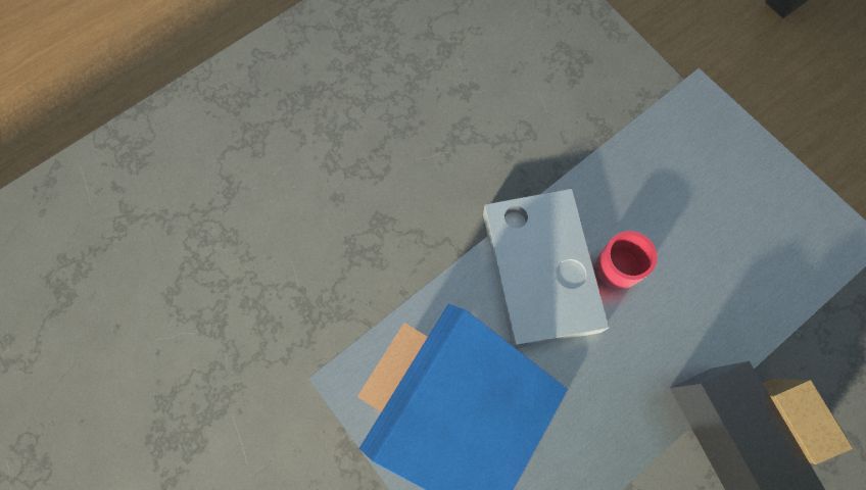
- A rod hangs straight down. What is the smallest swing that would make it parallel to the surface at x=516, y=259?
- 90°
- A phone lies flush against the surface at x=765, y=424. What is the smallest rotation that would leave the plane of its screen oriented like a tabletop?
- 0°
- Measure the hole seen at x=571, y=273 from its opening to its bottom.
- 0.003 metres
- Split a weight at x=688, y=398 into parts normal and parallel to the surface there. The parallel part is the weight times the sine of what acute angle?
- 90°
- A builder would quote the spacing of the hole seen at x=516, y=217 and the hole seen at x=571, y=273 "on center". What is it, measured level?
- 0.067 metres
